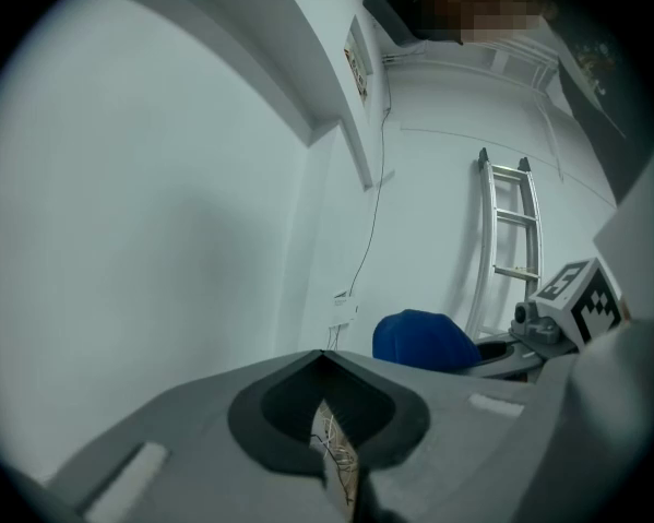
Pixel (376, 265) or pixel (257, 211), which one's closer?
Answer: Pixel (257, 211) is closer to the camera.
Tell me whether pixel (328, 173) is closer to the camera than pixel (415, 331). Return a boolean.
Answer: False
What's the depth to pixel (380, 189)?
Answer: Depth: 1.280 m.
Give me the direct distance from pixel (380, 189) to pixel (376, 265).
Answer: Around 0.634 m, point to point.
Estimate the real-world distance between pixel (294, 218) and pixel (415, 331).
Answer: Around 0.585 m, point to point.
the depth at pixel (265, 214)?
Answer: Maybe 0.493 m.
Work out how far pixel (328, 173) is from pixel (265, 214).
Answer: I get 0.292 m.
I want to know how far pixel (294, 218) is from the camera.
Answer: Looks like 0.629 m.
